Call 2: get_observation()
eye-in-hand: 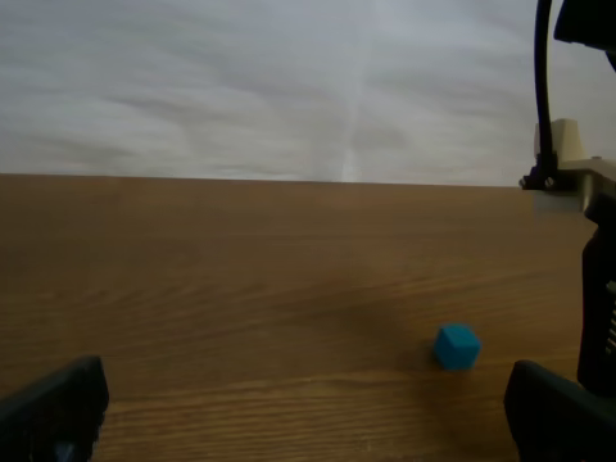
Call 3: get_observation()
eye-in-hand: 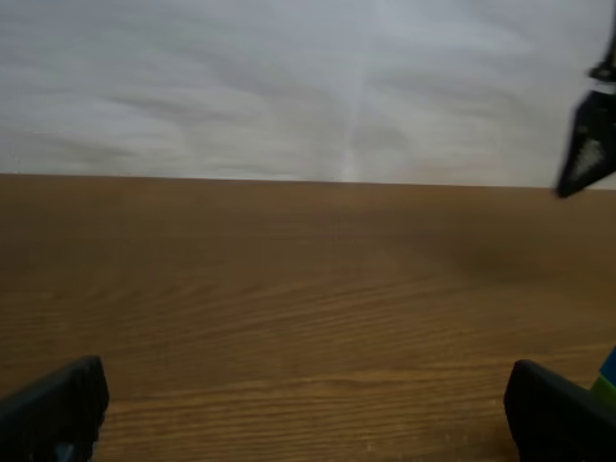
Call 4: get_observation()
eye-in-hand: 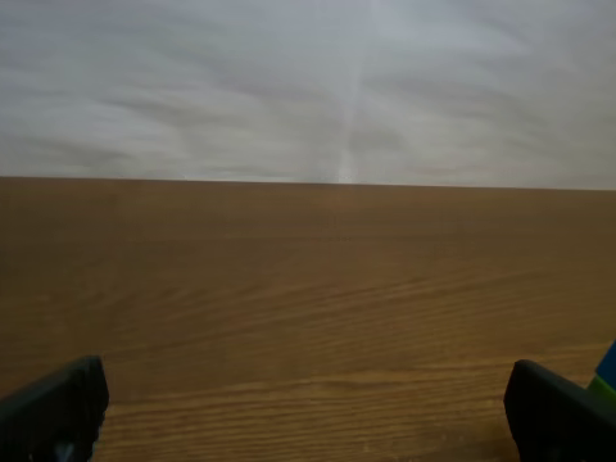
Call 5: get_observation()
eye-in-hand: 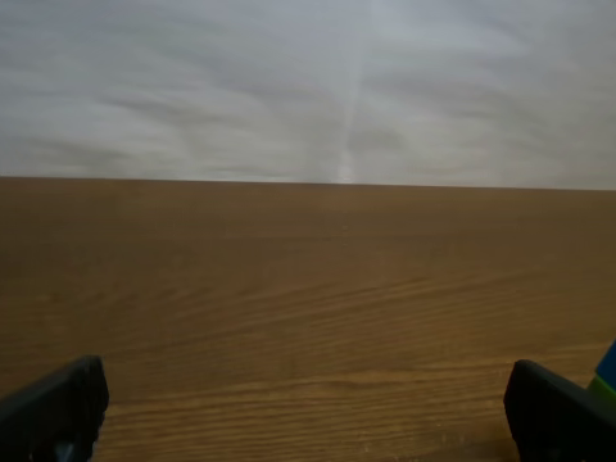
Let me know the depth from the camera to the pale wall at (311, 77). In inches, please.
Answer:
about 23.3in
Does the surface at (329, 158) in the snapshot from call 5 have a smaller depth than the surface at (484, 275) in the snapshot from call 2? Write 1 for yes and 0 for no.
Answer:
0
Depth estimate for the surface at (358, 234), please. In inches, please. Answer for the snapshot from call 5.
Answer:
about 21.6in
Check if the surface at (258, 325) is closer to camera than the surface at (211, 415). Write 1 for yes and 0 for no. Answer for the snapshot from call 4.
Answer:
0
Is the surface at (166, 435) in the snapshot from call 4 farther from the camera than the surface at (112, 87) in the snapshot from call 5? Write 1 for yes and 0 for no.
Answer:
0
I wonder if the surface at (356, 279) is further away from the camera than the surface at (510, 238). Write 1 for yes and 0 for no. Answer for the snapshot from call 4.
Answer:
0
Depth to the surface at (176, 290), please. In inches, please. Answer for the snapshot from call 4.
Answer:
about 15.7in
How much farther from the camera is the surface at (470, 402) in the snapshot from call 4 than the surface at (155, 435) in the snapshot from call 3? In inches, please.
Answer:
2.4in
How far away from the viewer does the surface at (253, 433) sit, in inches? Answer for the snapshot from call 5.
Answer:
about 11.0in
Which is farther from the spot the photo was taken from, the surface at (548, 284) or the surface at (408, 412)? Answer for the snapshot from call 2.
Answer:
the surface at (548, 284)
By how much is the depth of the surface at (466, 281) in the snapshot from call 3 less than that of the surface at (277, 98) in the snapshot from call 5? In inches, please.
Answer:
4.6in
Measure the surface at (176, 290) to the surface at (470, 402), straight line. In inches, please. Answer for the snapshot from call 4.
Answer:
about 10.9in
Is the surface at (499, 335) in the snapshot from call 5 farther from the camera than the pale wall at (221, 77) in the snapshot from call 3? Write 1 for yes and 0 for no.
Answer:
0
